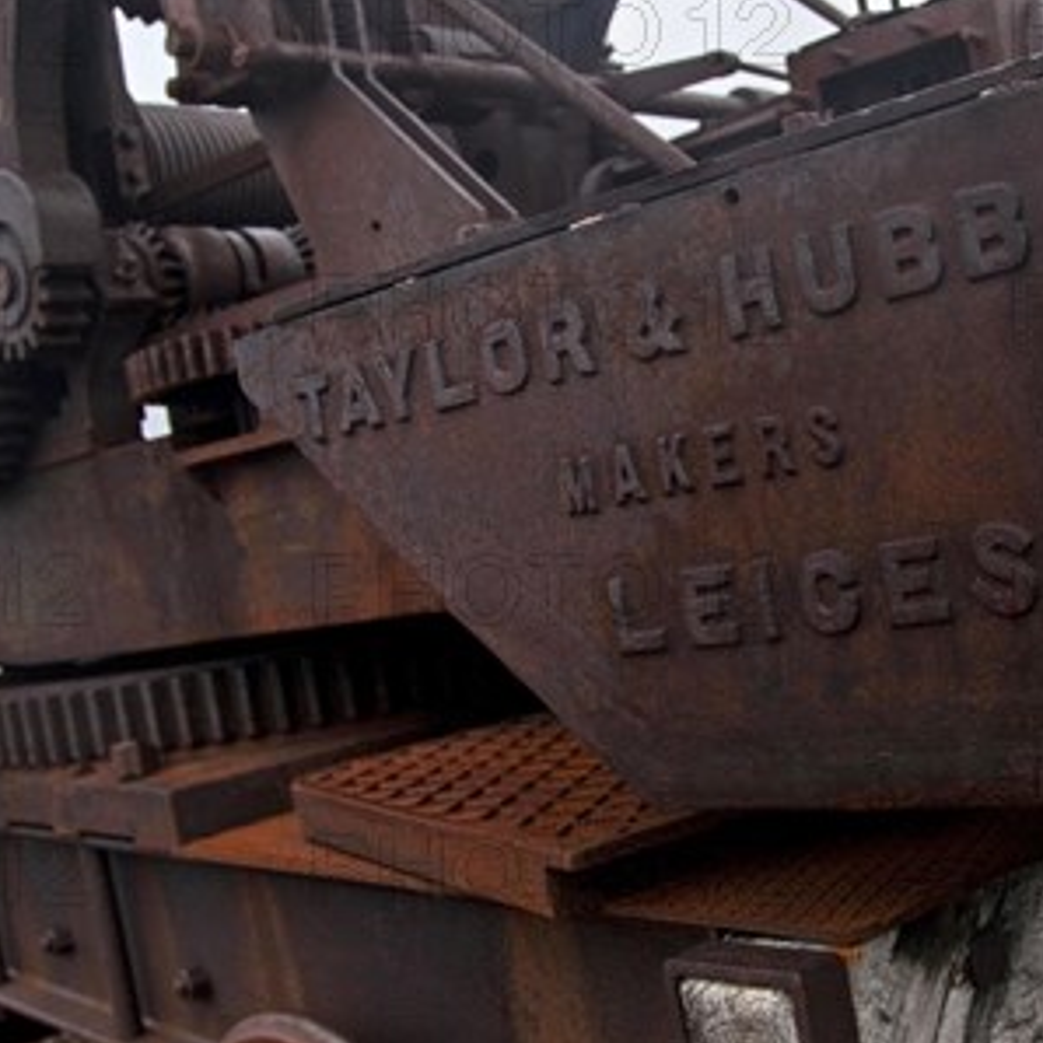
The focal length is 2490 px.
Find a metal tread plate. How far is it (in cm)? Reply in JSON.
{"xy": [488, 813], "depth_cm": 340.2}
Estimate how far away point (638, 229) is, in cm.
295.0
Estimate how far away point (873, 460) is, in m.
2.824
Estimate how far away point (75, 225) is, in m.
4.338
